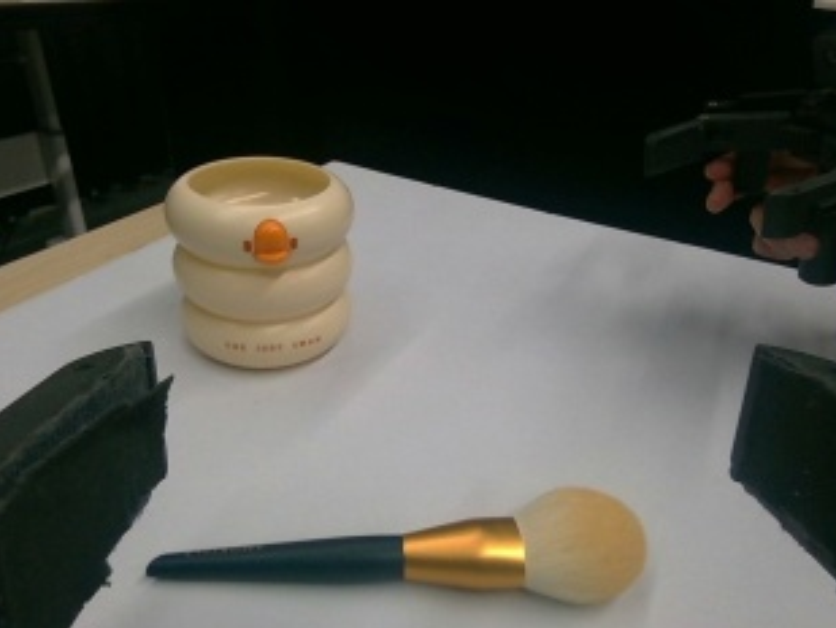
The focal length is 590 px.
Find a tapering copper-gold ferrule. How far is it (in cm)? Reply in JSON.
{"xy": [463, 553], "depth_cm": 22.8}
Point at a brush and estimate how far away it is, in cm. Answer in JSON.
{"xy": [564, 550], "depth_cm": 22.0}
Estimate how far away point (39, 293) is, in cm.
43.2
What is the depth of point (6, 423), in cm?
6.3
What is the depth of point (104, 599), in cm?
22.3
